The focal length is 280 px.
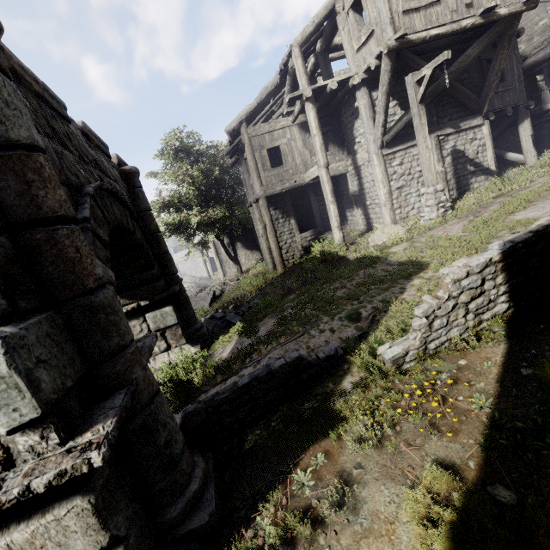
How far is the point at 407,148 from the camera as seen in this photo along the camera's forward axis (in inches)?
449

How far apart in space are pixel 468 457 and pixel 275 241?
11.9 metres

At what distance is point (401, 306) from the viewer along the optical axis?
466 centimetres

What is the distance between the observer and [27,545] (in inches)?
73.4

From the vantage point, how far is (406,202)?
11.7 metres

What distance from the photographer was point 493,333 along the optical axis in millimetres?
3738

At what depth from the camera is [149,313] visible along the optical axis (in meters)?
7.22

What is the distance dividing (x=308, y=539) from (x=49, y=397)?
8.01ft

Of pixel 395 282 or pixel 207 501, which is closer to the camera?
pixel 207 501

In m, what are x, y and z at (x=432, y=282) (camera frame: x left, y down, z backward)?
(-2.82, 0.13, -4.93)

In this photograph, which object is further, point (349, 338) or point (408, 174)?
point (408, 174)

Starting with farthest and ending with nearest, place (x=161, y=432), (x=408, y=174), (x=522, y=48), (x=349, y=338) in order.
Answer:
(x=522, y=48) > (x=408, y=174) > (x=349, y=338) > (x=161, y=432)

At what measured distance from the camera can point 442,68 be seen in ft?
36.6

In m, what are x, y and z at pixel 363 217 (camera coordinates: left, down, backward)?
(-4.50, -2.89, -13.90)

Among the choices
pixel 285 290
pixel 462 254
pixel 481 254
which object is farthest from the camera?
pixel 285 290

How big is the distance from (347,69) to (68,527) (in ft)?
72.4

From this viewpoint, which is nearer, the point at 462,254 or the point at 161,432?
the point at 161,432

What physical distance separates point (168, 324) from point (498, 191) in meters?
11.9

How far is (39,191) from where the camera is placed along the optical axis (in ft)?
7.43

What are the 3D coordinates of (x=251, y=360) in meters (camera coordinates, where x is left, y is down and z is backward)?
(0.49, 1.78, -5.73)

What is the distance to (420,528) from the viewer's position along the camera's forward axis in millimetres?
2080

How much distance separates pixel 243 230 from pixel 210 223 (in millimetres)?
9379

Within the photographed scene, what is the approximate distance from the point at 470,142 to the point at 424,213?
489 cm
